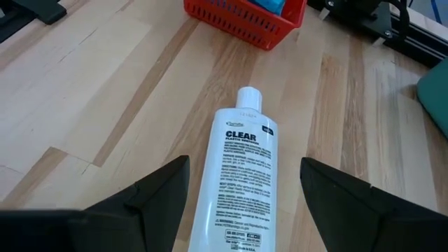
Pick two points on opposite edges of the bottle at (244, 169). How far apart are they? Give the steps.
Real span ~ 6.2 cm
Opposite edges: (204, 169), (276, 170)
Span in pixels = sqrt((276 - 204)**2 + (170 - 169)**2) = 72 px
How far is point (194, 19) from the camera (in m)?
0.299
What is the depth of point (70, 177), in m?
0.179
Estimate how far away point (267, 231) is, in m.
0.169
